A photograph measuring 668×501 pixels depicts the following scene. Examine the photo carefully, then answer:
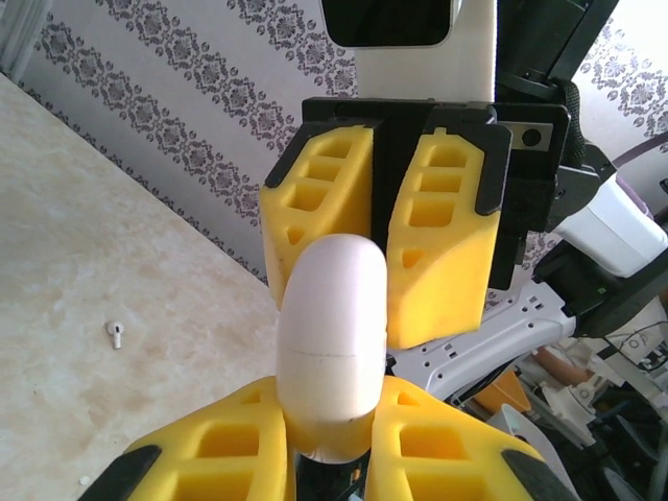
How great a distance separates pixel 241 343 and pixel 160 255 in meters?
0.174

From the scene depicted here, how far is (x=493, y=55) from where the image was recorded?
140 millimetres

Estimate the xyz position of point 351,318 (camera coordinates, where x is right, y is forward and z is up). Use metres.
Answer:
(0.004, 0.073, -0.012)

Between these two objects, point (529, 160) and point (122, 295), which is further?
point (122, 295)

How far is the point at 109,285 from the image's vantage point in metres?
0.486

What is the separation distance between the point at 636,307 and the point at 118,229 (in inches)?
24.68

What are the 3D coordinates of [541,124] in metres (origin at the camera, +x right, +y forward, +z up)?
(0.074, 0.141, 0.045)

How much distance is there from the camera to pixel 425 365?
1.448 ft

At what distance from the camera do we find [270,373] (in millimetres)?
564

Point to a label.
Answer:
(643, 353)

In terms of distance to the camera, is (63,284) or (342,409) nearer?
(342,409)

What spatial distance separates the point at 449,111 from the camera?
136 millimetres

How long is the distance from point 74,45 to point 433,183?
2.678 feet

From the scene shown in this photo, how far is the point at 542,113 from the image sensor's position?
0.140 m

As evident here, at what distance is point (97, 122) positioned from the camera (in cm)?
73.7

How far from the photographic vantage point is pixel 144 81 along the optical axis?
2.297ft

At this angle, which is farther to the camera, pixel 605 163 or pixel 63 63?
pixel 63 63

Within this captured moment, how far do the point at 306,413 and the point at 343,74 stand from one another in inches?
25.93
